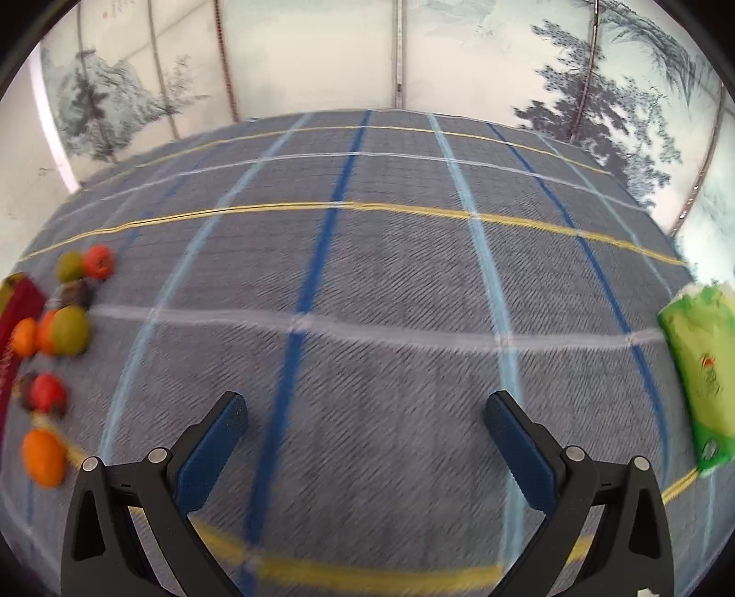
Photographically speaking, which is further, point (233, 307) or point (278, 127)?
point (278, 127)

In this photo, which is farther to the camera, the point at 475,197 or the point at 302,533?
the point at 475,197

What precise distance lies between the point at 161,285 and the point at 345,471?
0.16 metres

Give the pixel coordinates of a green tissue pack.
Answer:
(701, 368)

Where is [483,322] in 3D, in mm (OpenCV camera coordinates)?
(61, 5, 138)

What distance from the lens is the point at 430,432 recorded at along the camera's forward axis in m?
0.11

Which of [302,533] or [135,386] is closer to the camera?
[302,533]

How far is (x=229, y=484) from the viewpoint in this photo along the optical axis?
92mm

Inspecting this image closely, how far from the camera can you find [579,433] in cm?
10.1

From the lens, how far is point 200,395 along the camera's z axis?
4.51 inches

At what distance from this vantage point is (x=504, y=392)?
10.0 cm

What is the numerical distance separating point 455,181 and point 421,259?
0.11m

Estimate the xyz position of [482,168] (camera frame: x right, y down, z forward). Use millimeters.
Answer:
(118, -147, 244)

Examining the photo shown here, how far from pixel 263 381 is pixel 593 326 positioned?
19.2cm

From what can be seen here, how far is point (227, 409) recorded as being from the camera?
0.09 meters

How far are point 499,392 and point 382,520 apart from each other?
0.223 feet

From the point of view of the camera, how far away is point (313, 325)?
13.7 centimetres

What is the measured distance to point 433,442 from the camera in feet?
0.34
